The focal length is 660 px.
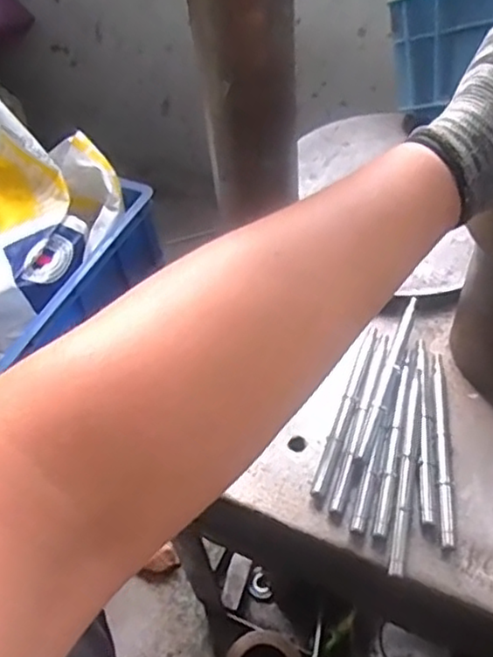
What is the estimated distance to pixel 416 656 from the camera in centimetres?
78.0

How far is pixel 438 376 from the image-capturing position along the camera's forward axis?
548mm

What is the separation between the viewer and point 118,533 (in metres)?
0.235

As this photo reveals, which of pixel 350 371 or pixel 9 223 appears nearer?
pixel 350 371

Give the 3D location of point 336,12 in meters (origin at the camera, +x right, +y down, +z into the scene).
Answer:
(0.136, -0.480, 0.989)

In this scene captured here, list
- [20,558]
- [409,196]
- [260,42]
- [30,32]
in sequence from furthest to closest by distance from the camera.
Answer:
1. [30,32]
2. [260,42]
3. [409,196]
4. [20,558]

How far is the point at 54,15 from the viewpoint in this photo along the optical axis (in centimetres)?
117.9

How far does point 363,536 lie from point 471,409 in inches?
5.61

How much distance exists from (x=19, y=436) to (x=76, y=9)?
3.738ft

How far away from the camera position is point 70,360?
0.768 feet

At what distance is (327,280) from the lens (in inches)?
11.17

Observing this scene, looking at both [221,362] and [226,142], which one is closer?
[221,362]

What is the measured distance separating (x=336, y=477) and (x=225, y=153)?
0.827 feet

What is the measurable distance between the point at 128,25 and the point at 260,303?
3.548ft

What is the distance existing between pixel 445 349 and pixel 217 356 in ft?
1.220

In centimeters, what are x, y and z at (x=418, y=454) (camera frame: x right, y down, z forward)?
(13.1, 9.6, 50.1)

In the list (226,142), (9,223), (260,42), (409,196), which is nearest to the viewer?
(409,196)

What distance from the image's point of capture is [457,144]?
33.0 centimetres

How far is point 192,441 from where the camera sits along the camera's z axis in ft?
0.798

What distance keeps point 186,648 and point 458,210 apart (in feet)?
2.344

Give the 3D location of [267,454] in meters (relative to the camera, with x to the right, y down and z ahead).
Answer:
(0.016, 0.100, 0.523)

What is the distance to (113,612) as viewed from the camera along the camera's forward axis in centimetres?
86.5

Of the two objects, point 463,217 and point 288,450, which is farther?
point 288,450
